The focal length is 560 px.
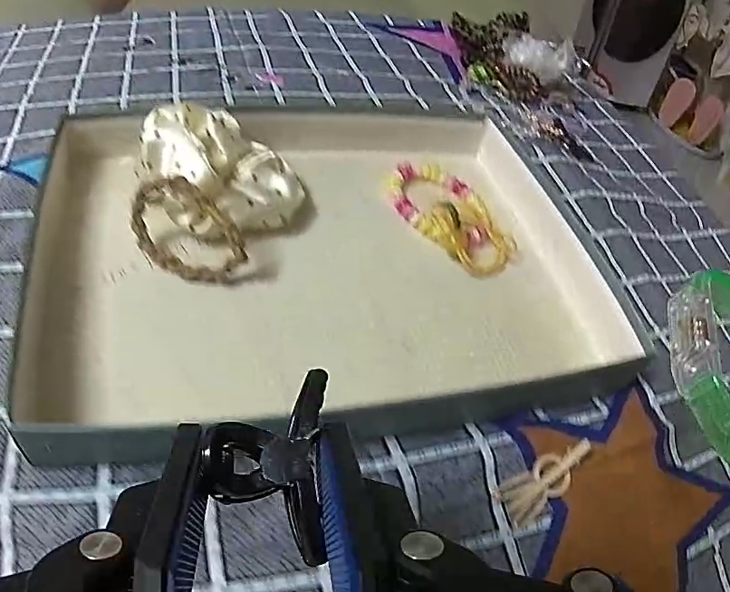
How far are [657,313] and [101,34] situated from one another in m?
0.526

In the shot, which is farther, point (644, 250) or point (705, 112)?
point (705, 112)

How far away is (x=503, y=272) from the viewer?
0.321 meters

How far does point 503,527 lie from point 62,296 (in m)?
0.226

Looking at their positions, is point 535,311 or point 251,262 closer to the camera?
point 251,262

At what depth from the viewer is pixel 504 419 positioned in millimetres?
251

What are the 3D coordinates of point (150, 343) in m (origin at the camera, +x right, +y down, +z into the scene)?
(-0.095, 0.021, 0.235)

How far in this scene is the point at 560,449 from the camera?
9.74 inches

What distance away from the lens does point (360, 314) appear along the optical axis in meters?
0.275

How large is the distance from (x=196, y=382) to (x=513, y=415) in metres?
0.145

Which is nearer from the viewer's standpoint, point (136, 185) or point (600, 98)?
point (136, 185)

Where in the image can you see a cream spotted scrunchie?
(230, 166)

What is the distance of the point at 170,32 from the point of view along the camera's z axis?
46.6 centimetres

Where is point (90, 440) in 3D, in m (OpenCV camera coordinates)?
(-0.095, 0.052, 0.175)

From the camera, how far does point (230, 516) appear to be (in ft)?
0.638

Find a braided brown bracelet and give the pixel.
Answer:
(188,229)

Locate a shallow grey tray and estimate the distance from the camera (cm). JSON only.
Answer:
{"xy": [566, 384], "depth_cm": 24.4}

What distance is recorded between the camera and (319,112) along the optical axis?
34.7 centimetres

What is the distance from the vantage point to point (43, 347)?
212mm

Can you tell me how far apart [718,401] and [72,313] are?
263 mm

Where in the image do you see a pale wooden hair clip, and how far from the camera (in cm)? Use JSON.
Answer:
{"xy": [543, 477], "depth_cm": 23.5}
